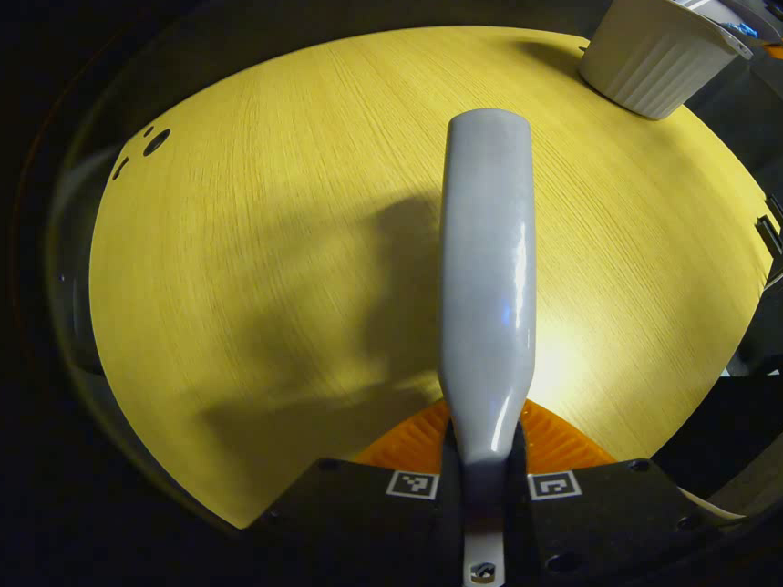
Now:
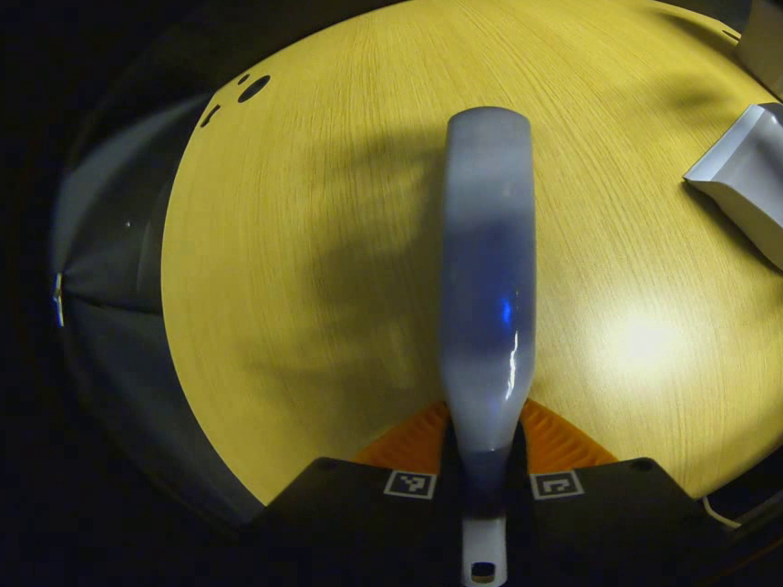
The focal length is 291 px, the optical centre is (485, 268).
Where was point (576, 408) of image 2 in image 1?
hidden
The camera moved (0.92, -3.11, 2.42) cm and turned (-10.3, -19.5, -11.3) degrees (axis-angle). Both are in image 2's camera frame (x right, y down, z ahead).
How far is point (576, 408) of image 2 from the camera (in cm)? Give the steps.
Match in image 1: hidden, so can't triangulate
Depth by eye ≈ 13.6 cm
